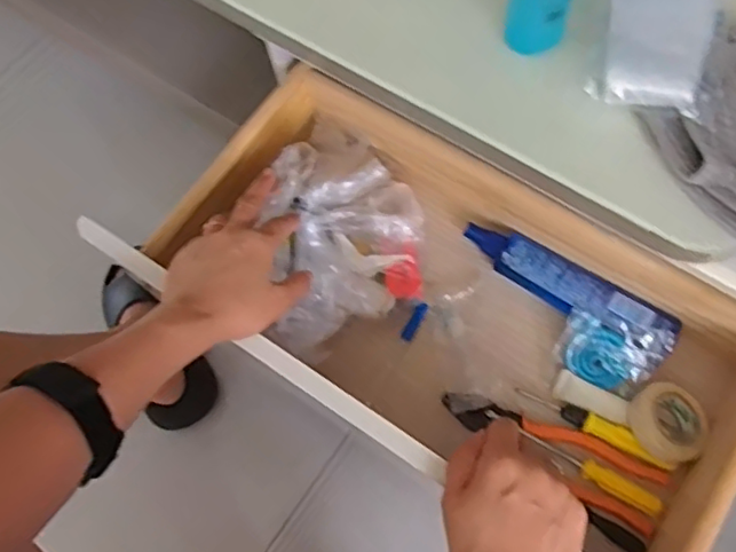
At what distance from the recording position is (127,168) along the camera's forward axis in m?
1.40

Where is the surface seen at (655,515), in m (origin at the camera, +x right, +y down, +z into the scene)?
(0.235, 0.196, 0.539)

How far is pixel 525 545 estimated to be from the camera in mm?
392

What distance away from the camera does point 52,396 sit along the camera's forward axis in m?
0.38

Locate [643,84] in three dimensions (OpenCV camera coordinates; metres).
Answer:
(0.191, -0.133, 0.457)

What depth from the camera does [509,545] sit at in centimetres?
39.3

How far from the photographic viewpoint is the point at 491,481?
409mm

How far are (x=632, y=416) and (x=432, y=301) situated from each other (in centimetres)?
20.2

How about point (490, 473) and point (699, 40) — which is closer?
point (490, 473)

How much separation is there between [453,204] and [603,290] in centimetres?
16.5

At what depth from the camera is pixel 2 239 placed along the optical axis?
1.26m

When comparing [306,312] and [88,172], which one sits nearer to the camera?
[306,312]

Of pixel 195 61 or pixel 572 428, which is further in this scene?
pixel 195 61

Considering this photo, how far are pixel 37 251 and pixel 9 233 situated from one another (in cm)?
6.9

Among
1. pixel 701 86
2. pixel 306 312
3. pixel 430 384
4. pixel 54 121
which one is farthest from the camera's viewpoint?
pixel 54 121

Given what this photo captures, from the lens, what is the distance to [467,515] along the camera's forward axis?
0.41 m

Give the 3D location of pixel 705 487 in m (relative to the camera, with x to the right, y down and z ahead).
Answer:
(0.253, 0.158, 0.492)

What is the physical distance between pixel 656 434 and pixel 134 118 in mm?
1156

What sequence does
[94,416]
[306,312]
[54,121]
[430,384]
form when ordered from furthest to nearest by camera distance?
[54,121]
[430,384]
[306,312]
[94,416]

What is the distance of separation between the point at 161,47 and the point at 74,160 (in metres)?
0.28

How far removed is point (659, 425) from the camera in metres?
0.57

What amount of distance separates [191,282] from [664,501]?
1.376 ft

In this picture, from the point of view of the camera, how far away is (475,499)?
16.06 inches
